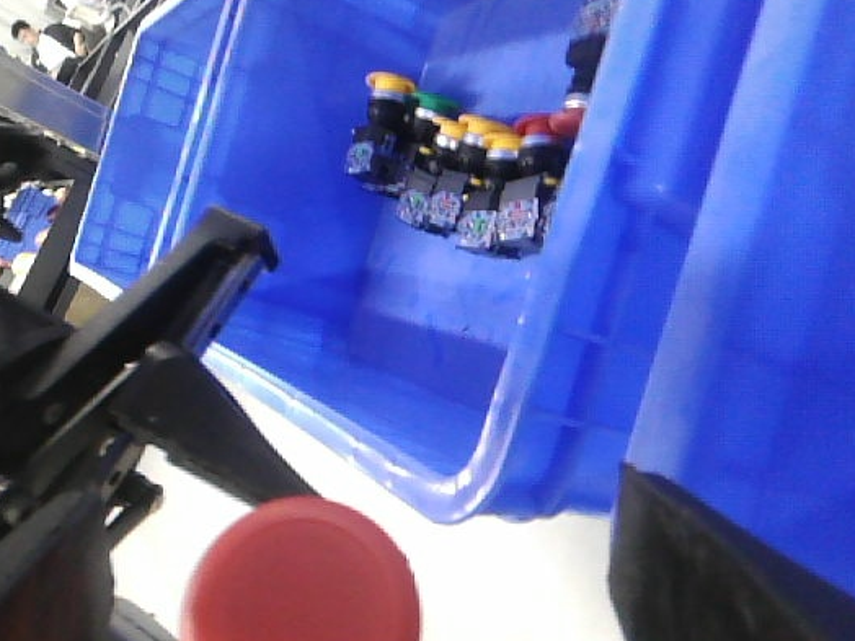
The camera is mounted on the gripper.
What is the fingertip distance to the box at <474, 380>? Tell me briefly. Answer: My estimate: 38.4 centimeters.
